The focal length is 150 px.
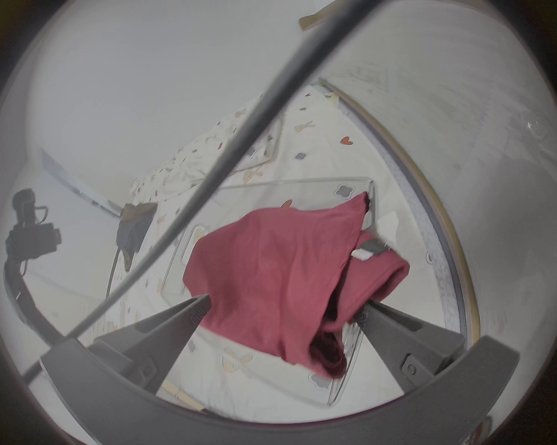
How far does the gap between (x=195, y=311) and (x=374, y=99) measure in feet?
1.71

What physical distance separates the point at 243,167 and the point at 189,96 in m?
0.81

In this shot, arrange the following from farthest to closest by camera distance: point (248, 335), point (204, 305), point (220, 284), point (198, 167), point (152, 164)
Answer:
point (152, 164) > point (198, 167) > point (220, 284) > point (248, 335) > point (204, 305)

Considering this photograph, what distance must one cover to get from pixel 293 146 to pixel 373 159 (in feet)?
0.87

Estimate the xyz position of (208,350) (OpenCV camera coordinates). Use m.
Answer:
(-0.169, 0.307, 0.276)

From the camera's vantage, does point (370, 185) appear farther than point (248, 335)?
Yes

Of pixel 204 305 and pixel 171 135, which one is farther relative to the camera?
pixel 171 135

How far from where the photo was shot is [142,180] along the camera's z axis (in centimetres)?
112.6

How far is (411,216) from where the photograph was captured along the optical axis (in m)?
0.23

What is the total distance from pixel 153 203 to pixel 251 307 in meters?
1.09

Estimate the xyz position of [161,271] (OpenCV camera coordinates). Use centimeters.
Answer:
(-47.3, 19.7, 50.0)

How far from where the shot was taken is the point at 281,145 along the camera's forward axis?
0.50 meters

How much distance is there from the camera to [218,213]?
0.48m

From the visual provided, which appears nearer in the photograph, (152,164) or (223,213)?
(223,213)

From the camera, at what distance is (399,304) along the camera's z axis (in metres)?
0.18

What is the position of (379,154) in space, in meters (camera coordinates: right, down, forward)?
(0.260, -0.177, 0.320)

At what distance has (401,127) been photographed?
0.745ft

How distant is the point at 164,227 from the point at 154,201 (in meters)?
0.47

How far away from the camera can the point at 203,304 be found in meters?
0.08

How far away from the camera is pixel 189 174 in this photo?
0.65 m

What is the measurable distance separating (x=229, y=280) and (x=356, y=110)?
622 millimetres

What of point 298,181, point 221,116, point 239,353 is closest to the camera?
point 239,353

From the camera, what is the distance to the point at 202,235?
0.28 m
